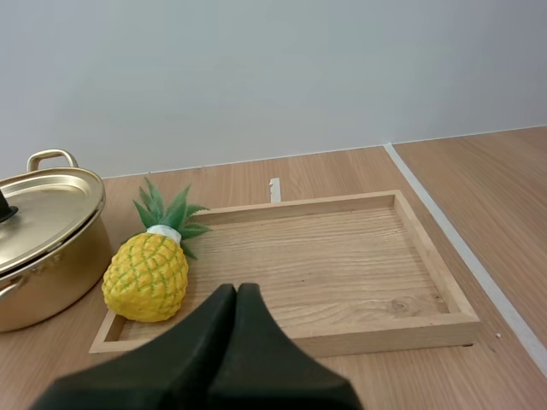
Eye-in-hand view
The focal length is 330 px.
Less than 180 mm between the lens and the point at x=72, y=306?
No.
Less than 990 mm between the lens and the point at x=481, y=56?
Yes.
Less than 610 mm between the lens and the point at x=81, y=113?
Yes.
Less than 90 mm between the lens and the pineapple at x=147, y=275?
No.
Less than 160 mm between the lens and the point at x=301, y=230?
No.
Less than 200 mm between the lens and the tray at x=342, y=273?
No.
